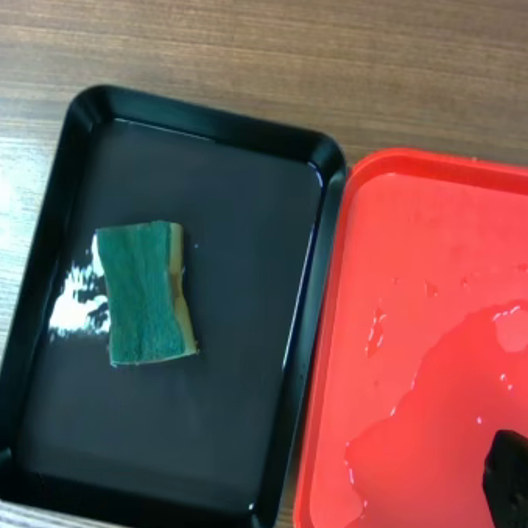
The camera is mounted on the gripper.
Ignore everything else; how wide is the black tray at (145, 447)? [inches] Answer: 7.8 inches
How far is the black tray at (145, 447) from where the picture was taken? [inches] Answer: 13.5 inches
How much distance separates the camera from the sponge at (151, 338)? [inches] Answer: 12.7 inches
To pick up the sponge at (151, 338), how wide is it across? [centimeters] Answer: 4.8 centimeters
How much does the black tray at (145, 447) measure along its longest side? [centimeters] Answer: 27.9 centimeters
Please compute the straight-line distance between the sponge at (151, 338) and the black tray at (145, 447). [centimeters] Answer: 8.0 centimeters
